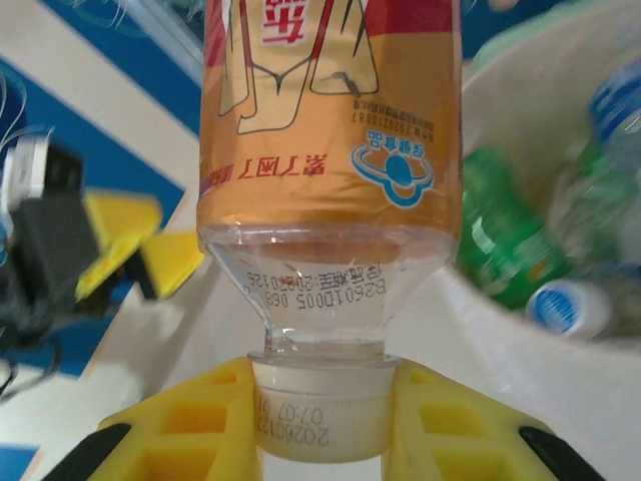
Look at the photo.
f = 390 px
What's the range from the camera to the orange-and-red-labelled plastic bottle seen at 331,130? No need to be exact.
Answer:
~7cm
Find the depth of the lined bin seen at 471,331. No need to be exact.
Answer:
~25cm
When you look at this picture and think about how far things are from the camera, which would you say is nearer, the surface at 491,66 or the surface at 304,70?
Answer:
the surface at 304,70
camera to the surface at 485,346 distance pls
No need to be exact.
Answer:
~24cm
What depth would a depth sensor at the camera report for the surface at 575,330? No need to be exact.
Answer:
~20cm
Estimate depth: the surface at 230,351. No need to be exact.
Answer:
~72cm
what depth is the surface at 120,222 at
No need to be exact.
Answer:
~22cm
